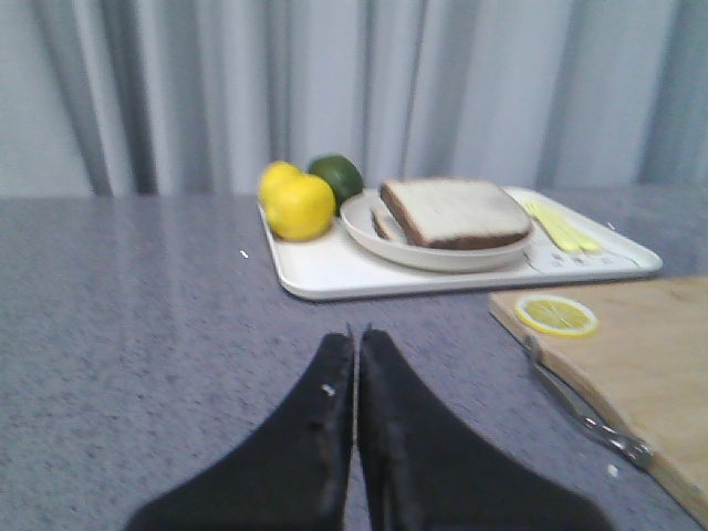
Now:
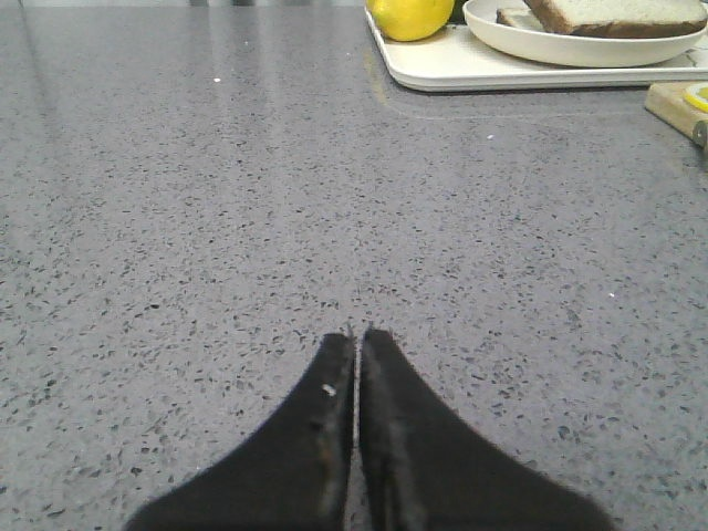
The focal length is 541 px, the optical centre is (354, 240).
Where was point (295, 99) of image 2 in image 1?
[195, 312]
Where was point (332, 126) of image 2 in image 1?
[228, 344]
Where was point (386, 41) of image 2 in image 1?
[278, 242]
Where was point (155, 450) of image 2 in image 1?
out of view
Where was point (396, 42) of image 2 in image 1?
[287, 242]
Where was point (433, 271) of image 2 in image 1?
hidden
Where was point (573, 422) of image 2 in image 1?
out of view
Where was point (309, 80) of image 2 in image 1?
[208, 288]
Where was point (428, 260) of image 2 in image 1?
hidden
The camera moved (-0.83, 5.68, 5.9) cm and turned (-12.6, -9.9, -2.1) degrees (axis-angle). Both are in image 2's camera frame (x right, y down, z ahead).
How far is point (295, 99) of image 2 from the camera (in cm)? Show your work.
In image 1: (195, 312)
Lens distortion: small
Corrected for the turn = (195, 312) rotated by (12.6, 9.9, 2.1) degrees = (293, 188)
Parallax in y = 188 − 99 = 89 px
Pixels from centre = 188 − 240 = -52 px
Depth = (focal length × move down − pixels from centre × move ahead) ÷ parallax = (541 × 5.68 − (-52) × 5.9) ÷ 89 = (3072.88 − (-306.8)) ÷ 89 = 3379.68 ÷ 89 = 38.0 cm
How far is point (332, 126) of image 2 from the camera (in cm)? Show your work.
In image 1: (228, 344)
Lens distortion: small
Corrected for the turn = (228, 344) rotated by (12.6, 9.9, 2.1) degrees = (324, 220)
Parallax in y = 220 − 126 = 94 px
Pixels from centre = 220 − 240 = -20 px
Depth = (focal length × move down − pixels from centre × move ahead) ÷ parallax = (541 × 5.68 − (-20) × 5.9) ÷ 94 = (3072.88 − (-118)) ÷ 94 = 3190.88 ÷ 94 = 33.9 cm
